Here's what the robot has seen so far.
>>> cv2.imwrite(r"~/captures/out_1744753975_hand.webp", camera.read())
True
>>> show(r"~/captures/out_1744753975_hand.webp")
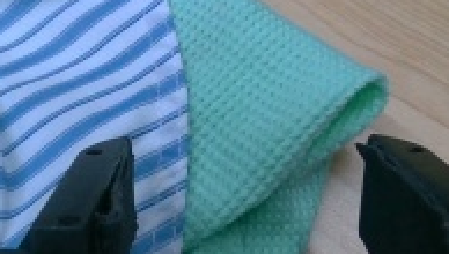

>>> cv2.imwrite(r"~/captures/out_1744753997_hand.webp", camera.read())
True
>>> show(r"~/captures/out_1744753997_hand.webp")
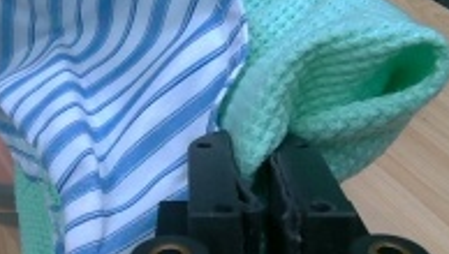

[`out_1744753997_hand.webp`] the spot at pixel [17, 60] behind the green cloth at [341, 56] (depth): 6 centimeters
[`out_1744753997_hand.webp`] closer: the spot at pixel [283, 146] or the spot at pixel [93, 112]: the spot at pixel [283, 146]
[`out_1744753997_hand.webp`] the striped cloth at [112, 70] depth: 14 centimeters
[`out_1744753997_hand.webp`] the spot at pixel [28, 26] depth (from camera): 15 centimeters
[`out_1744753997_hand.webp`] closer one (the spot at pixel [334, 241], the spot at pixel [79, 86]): the spot at pixel [334, 241]
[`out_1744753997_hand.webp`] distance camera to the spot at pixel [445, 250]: 30 centimeters
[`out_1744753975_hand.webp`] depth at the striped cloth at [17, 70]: 12 centimeters
